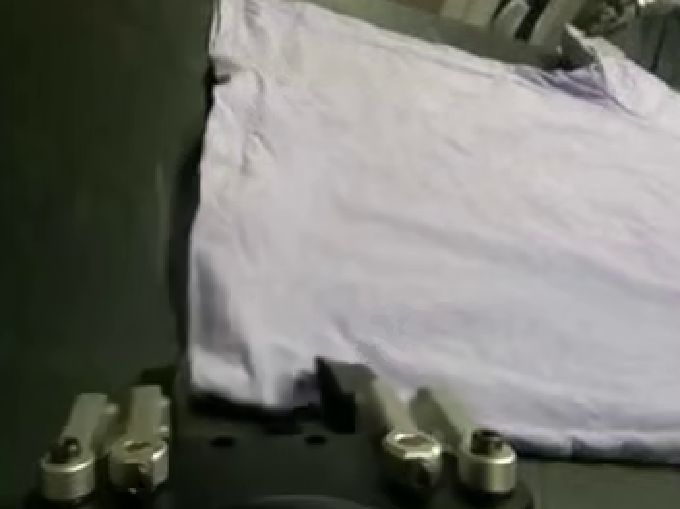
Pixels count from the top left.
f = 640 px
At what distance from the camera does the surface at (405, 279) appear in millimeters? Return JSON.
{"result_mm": 310}
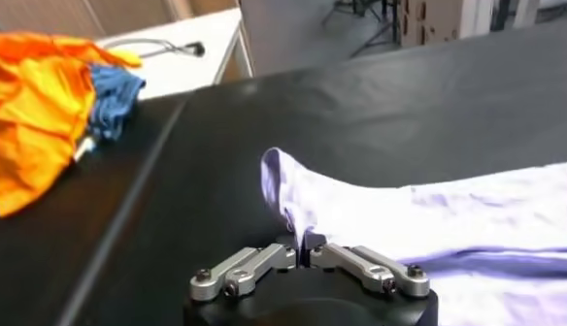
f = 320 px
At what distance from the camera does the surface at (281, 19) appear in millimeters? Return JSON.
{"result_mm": 3663}
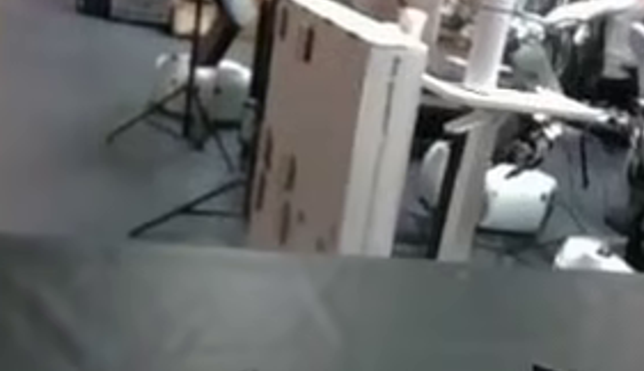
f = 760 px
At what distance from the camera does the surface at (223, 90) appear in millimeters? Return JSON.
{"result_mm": 3791}
